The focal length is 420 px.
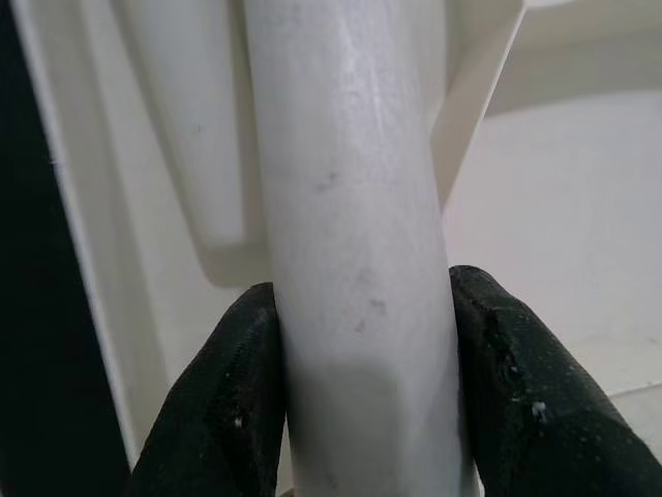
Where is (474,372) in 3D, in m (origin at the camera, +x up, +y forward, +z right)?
(-0.022, 0.072, 0.025)

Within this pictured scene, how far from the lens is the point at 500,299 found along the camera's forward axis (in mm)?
72

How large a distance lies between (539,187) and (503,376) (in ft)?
0.328

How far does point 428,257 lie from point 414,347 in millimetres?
16

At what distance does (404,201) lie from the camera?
7.4cm

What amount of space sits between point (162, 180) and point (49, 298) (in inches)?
2.40

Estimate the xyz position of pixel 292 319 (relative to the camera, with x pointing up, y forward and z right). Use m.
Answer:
(-0.014, 0.077, -0.007)

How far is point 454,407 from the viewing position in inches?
2.94

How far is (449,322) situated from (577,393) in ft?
0.069

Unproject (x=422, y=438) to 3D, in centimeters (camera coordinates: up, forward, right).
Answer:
(-3.4, 7.2, 1.6)

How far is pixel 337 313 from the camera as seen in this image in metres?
0.073

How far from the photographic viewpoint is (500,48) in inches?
4.97

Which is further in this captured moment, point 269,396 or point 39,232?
point 39,232

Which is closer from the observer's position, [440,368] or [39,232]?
[440,368]

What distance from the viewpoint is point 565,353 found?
0.066 metres

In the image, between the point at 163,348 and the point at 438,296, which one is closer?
the point at 438,296

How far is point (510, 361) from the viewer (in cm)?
6.3

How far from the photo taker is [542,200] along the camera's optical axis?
145 mm

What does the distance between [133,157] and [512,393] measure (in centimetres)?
10.7

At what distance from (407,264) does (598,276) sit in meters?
0.116

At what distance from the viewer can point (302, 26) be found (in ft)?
0.241
